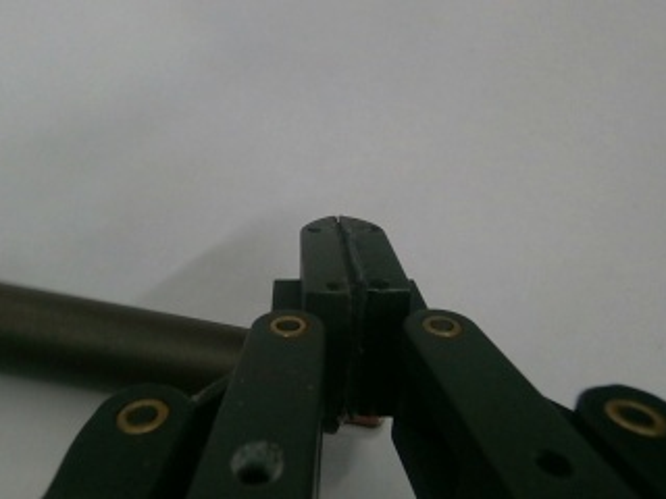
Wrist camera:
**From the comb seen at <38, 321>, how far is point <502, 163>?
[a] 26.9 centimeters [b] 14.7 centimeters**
[b] 14.7 centimeters

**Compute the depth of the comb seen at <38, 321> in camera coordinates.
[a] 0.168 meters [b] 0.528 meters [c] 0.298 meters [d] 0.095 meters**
[d] 0.095 meters

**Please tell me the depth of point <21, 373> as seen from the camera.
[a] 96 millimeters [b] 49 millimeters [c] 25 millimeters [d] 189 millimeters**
[a] 96 millimeters

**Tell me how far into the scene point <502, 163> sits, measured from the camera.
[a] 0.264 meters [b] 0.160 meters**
[b] 0.160 meters

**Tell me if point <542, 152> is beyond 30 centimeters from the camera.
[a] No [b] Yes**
[a] No

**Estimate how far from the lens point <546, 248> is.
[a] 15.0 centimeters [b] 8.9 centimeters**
[a] 15.0 centimeters

